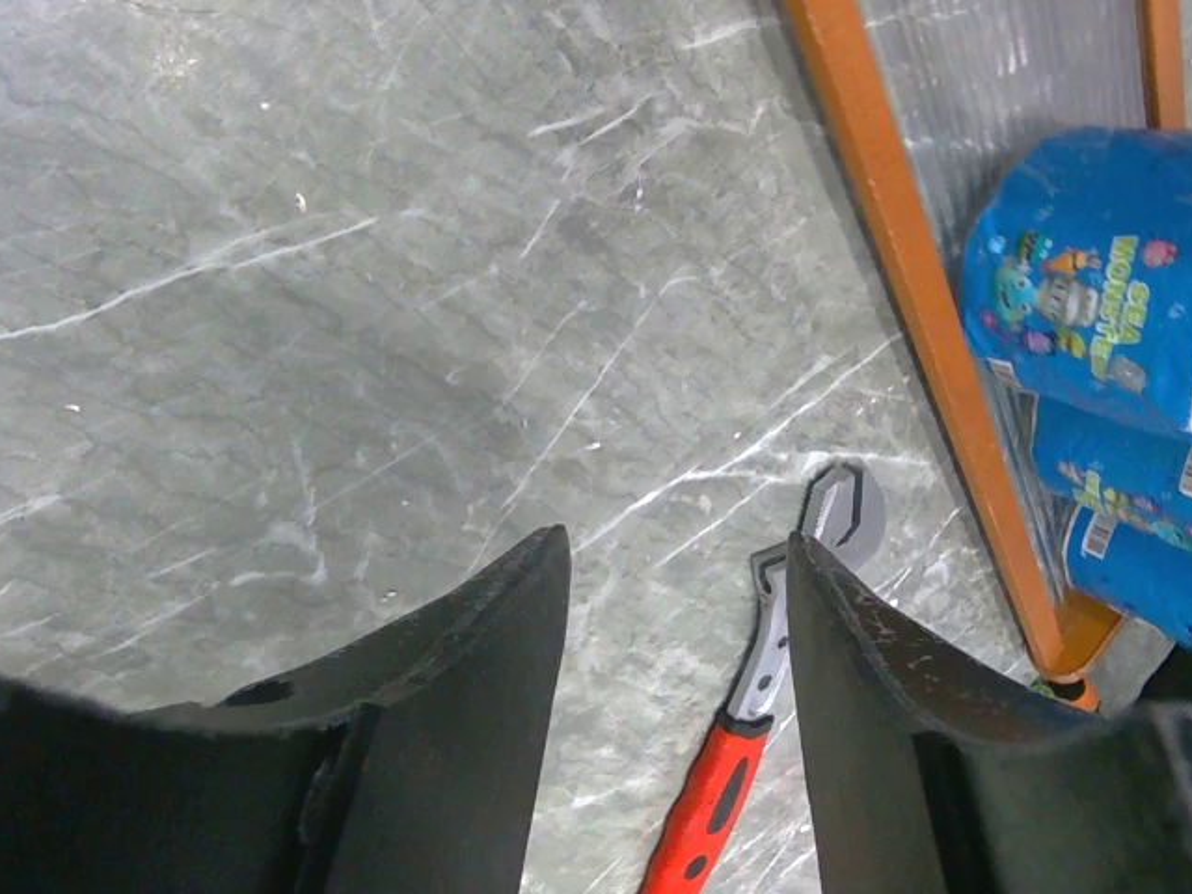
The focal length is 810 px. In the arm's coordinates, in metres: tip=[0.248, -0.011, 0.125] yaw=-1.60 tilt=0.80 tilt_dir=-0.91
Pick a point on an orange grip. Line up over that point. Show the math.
Orange grip: pixel (708, 805)
Spot straight below the gripper: (441, 383)
Gap right in the image: about 0.092 m
Gap up in the image: about -0.217 m
Image right, in the arm's axes = (cos(yaw), sin(yaw)) = (cos(-1.60), sin(-1.60)) = (-0.029, -1.000)
Image up, in the arm's axes = (-sin(yaw), cos(yaw)) = (1.000, -0.029)
Move = gap right * image right + gap up * image up = 0.092 * (-0.029, -1.000) + (-0.217) * (1.000, -0.029) = (-0.220, -0.086) m
Goal = tip + move = (0.248, -0.011) + (-0.220, -0.086) = (0.028, -0.097) m
Length of the move = sqrt((-0.220)^2 + (-0.086)^2) = 0.236 m
Lined up to begin with (within 0.02 m)? 0.236 >= 0.02, so no
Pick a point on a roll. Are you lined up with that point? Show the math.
Roll: pixel (1157, 252)
Spot straight below the gripper: (441, 383)
Gap right in the image: about 0.213 m
Gap up in the image: about 0.031 m
Image right, in the arm's axes = (cos(yaw), sin(yaw)) = (cos(-1.60), sin(-1.60)) = (-0.029, -1.000)
Image up, in the arm's axes = (-sin(yaw), cos(yaw)) = (1.000, -0.029)
Move = gap right * image right + gap up * image up = 0.213 * (-0.029, -1.000) + 0.031 * (1.000, -0.029) = (0.025, -0.214) m
Goal = tip + move = (0.248, -0.011) + (0.025, -0.214) = (0.273, -0.225) m
Length of the move = sqrt(0.025^2 + (-0.214)^2) = 0.215 m
Lined up (within 0.02 m)? 0.215 >= 0.02, so no
